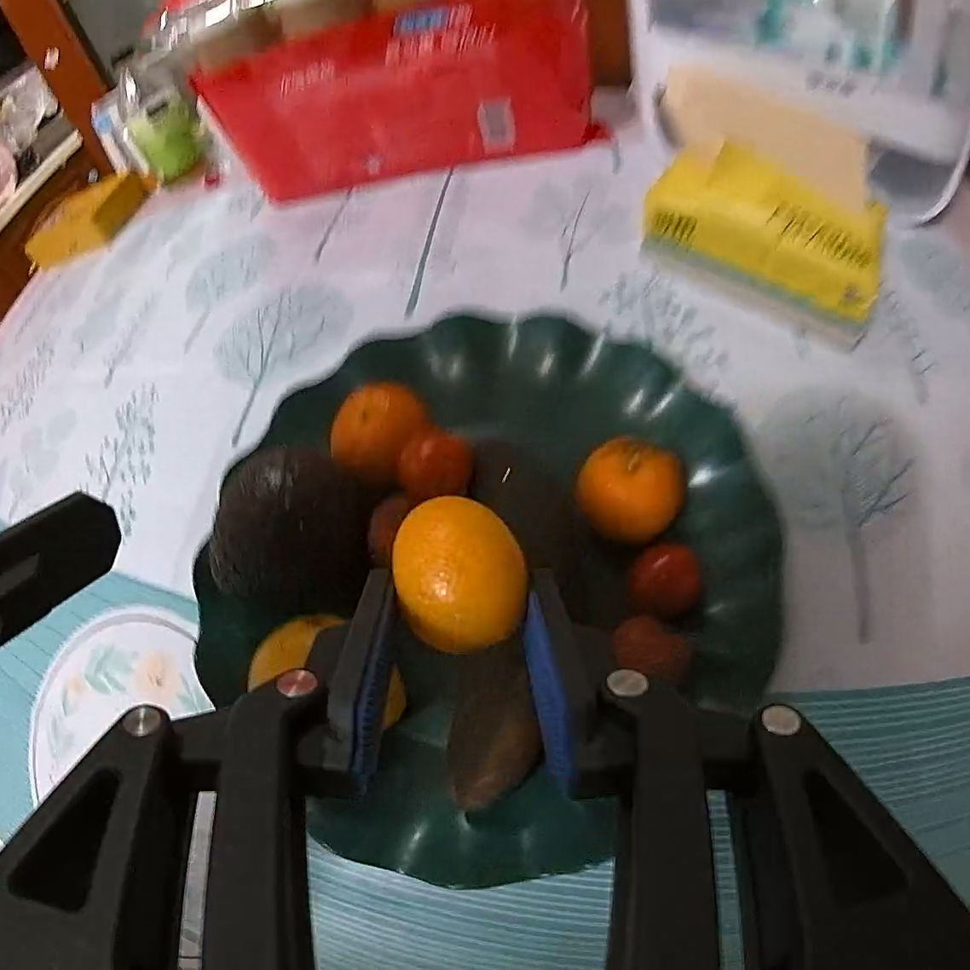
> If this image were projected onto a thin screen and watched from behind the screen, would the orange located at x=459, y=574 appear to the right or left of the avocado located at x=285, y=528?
left
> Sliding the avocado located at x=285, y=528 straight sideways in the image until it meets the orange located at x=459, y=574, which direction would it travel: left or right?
right
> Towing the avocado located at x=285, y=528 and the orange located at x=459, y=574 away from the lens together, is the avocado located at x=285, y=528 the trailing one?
no
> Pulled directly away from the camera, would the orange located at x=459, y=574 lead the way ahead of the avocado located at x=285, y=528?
no
